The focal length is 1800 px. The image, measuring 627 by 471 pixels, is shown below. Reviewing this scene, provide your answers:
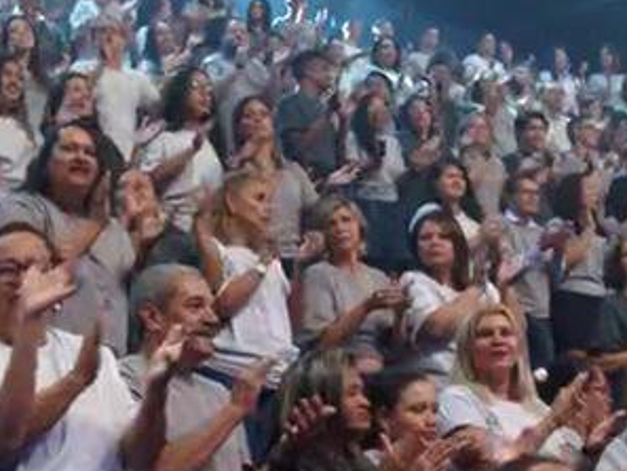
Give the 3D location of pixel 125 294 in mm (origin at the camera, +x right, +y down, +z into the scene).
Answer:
(-560, 176, 5364)

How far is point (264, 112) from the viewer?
7.30 meters

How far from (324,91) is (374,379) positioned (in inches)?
188

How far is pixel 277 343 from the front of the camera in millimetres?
5556

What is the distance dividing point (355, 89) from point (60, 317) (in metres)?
4.85

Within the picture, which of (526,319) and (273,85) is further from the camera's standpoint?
(273,85)

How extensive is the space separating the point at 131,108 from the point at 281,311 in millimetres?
2440

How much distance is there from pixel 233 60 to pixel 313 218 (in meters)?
3.69

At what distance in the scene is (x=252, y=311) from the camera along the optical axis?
554cm

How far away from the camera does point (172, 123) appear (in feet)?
23.8

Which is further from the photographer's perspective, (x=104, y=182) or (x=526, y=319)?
(x=526, y=319)

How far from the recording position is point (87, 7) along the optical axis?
10.8 metres

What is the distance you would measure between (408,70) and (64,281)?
29.0 ft

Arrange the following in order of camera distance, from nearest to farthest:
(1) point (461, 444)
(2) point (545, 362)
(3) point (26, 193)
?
(1) point (461, 444) < (3) point (26, 193) < (2) point (545, 362)

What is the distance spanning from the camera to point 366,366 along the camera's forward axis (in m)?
5.24

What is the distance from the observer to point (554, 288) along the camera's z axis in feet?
25.2

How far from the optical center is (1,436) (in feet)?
11.0

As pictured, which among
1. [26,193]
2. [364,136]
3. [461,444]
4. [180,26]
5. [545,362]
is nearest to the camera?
[461,444]

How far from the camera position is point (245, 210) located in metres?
6.05

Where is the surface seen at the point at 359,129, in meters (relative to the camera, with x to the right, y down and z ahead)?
(0.22, -0.51, 8.76)

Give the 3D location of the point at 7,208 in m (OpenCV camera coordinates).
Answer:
(-0.87, -0.08, 5.10)

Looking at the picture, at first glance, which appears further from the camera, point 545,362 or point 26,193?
point 545,362

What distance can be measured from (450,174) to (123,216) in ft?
7.45
